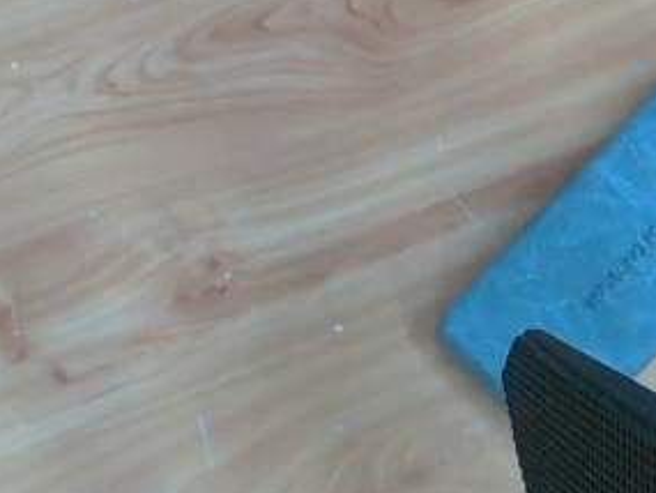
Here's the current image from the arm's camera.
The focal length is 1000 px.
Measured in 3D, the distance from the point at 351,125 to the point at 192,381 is 128mm.
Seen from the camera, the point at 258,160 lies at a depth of 427mm.
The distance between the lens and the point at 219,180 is 425mm.
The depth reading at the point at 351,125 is 432mm.
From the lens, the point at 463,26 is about 443mm away.
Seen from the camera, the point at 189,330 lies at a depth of 411mm.
